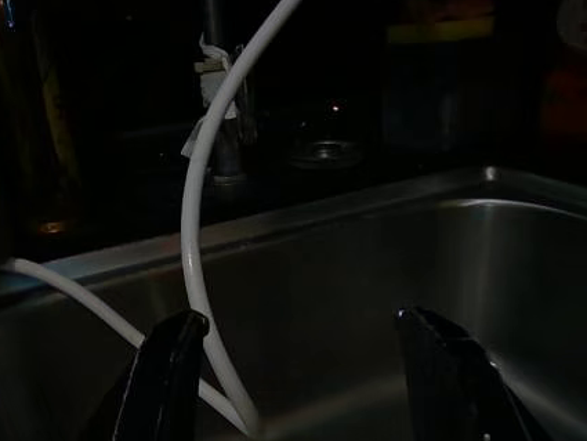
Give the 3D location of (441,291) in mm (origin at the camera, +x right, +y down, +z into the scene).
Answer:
(138, 67, 533)

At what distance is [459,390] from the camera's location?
0.266 ft

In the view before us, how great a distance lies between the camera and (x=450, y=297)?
53.9cm

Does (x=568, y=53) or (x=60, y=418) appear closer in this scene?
(x=60, y=418)

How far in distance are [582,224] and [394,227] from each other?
0.149m

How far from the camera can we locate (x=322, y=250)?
0.471 m

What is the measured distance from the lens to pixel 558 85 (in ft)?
1.781

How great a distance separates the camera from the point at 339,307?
48.9cm

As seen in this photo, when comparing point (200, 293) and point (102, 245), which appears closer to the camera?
point (200, 293)

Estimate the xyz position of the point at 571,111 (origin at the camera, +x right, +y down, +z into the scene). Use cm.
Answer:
(25.6, -10.0, 54.2)

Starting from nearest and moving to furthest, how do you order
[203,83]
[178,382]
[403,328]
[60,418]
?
[178,382]
[403,328]
[60,418]
[203,83]

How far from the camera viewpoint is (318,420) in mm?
497

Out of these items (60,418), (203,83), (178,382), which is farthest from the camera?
(203,83)

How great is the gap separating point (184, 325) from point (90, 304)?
1.026 feet

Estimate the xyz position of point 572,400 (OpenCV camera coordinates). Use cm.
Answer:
(24.2, 15.7, 49.0)

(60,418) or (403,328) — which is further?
(60,418)

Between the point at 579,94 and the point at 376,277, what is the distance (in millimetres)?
251

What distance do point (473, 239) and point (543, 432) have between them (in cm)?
47.5

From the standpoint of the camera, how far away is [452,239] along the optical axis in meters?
0.525

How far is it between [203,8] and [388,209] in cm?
22.2

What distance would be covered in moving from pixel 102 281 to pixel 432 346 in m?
0.347

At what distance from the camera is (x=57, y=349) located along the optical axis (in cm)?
38.7

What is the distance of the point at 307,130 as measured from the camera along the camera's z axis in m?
0.575
